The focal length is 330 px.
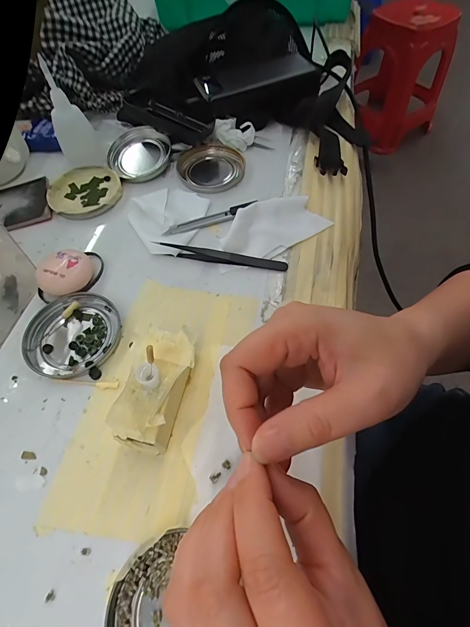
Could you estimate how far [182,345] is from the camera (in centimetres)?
24.1

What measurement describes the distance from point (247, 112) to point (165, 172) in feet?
0.446

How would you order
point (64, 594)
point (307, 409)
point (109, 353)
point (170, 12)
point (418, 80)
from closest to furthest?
point (307, 409)
point (64, 594)
point (109, 353)
point (170, 12)
point (418, 80)

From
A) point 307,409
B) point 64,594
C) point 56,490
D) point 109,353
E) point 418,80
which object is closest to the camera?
point 307,409

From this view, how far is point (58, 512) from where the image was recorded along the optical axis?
21.9 centimetres

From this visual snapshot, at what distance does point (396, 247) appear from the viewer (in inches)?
52.18

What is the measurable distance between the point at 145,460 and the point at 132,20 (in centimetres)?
58.3

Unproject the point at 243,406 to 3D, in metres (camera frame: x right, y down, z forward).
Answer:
(0.004, 0.043, 0.152)

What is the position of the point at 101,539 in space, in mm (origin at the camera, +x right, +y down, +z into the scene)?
(-85, 145, 212)

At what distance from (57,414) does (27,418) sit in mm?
23

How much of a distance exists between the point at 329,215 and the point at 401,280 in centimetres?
127.8

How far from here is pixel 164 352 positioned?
240mm

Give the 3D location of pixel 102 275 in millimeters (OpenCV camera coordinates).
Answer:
(-128, -36, 320)

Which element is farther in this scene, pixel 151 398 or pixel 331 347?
pixel 151 398

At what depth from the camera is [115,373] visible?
268 mm

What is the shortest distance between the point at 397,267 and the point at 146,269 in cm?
131.8

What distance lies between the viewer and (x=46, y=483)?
0.752ft

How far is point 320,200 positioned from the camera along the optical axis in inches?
13.55

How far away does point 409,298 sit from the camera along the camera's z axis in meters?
1.508

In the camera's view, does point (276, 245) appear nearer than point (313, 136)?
Yes

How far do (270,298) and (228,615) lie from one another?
0.738ft

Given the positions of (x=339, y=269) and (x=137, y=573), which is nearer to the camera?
(x=137, y=573)

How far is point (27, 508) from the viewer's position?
8.72 inches
